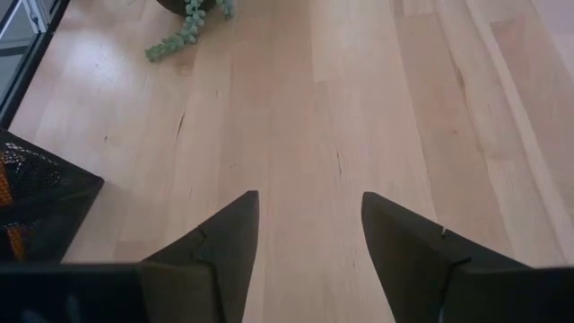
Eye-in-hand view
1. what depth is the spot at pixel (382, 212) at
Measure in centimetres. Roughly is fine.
About 9 centimetres.
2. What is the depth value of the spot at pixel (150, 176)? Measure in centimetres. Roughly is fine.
About 29 centimetres.
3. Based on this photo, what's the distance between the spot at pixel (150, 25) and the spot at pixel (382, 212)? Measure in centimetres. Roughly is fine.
About 42 centimetres.
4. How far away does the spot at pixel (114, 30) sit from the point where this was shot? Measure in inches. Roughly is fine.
About 16 inches.
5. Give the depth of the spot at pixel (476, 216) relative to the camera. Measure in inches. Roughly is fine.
About 9 inches.
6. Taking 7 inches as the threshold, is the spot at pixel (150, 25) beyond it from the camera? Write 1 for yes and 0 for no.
1
